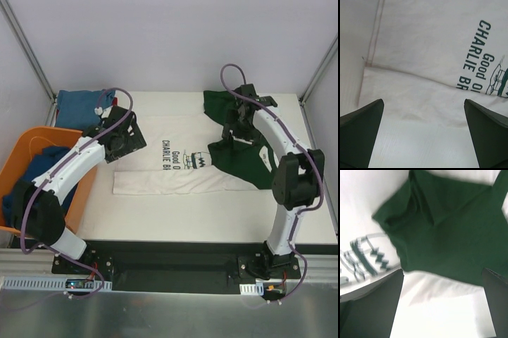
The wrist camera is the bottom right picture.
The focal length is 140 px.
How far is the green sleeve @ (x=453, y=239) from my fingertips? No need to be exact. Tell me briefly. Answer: Roughly 0.10 m.
